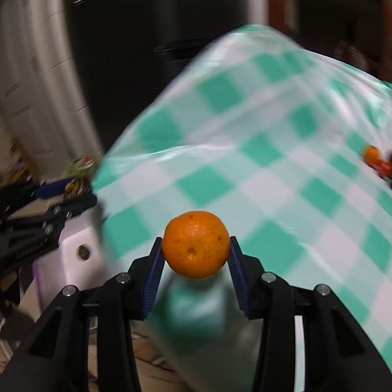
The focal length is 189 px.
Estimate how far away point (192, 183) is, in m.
0.24
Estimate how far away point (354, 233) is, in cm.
17.5
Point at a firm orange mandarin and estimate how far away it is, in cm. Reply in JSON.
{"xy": [196, 249], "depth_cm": 9.5}
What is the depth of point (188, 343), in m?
0.13
